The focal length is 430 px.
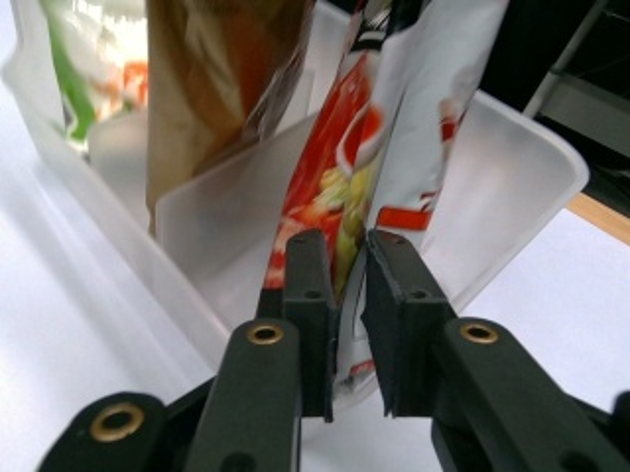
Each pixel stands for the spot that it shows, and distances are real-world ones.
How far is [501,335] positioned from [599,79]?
6.185ft

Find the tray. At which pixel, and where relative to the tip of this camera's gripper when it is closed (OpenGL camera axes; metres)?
(524, 187), offset (0.082, 0.027, -0.071)

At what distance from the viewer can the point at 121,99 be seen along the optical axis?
0.204m

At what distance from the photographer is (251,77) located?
137 mm

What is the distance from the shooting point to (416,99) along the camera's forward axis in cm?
10.1

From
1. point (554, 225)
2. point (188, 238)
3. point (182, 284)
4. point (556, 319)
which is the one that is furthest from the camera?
point (554, 225)

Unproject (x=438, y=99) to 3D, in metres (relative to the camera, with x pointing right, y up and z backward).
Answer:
(0.029, 0.032, -0.101)

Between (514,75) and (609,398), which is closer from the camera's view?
(609,398)

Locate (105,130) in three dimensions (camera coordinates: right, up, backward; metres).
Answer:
(-0.083, 0.042, -0.168)

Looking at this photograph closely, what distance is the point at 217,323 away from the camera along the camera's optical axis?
13.0 centimetres

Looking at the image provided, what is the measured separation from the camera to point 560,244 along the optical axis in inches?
11.00

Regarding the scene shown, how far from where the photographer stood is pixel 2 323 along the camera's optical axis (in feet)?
0.549

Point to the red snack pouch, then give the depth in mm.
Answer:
(355, 177), 101 mm

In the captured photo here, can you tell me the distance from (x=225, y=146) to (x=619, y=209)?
1.878m

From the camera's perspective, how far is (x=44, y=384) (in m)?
0.155

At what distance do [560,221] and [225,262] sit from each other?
23.4cm

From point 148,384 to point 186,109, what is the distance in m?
0.105

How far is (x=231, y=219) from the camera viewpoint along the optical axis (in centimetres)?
18.6

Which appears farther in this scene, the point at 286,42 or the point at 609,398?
the point at 609,398
